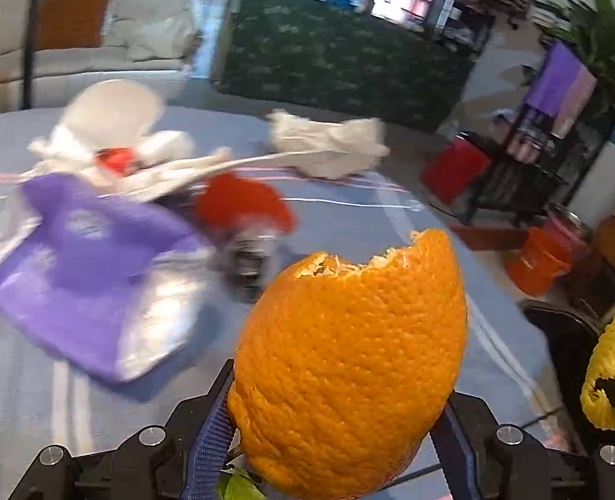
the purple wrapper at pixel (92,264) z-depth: 20.2 centimeters
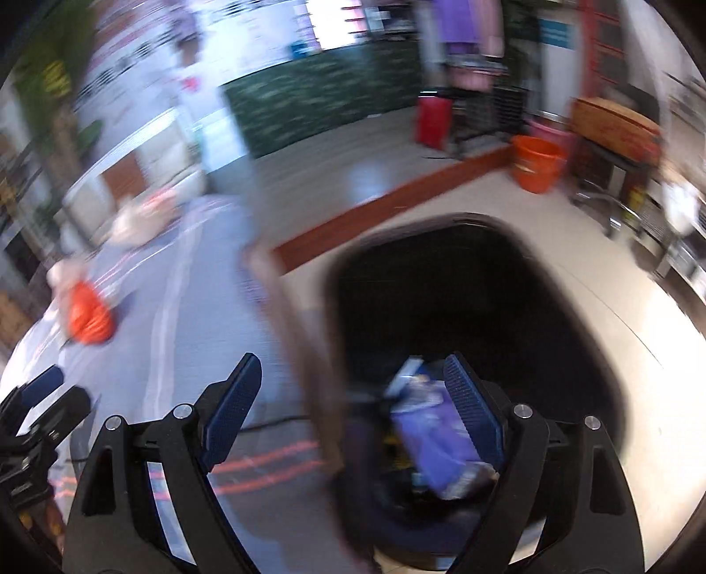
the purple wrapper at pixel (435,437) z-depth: 29.3 centimeters
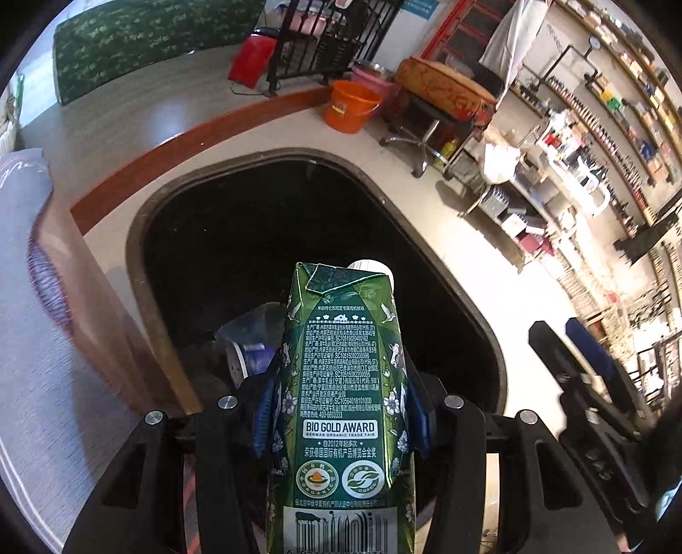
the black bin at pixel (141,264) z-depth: 11.6 centimeters
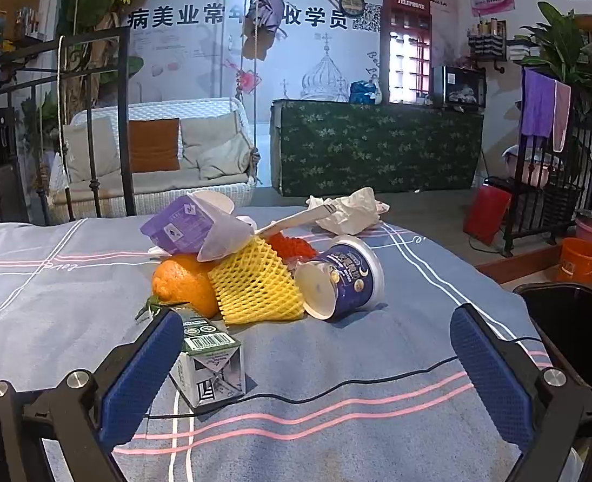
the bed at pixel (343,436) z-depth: 18.5 centimeters
